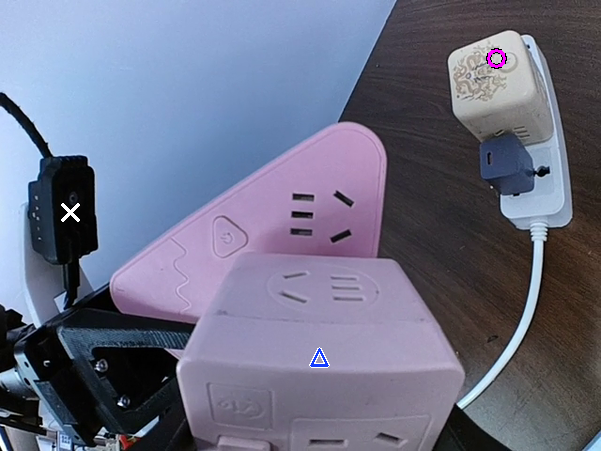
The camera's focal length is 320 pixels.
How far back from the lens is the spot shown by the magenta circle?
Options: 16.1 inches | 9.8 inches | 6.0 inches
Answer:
6.0 inches
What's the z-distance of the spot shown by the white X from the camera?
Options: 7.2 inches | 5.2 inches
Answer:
5.2 inches
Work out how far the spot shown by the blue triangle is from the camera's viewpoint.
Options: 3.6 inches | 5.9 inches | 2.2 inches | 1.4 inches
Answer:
2.2 inches
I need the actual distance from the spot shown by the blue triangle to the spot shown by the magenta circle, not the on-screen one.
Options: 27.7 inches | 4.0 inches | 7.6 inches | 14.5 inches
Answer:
7.6 inches
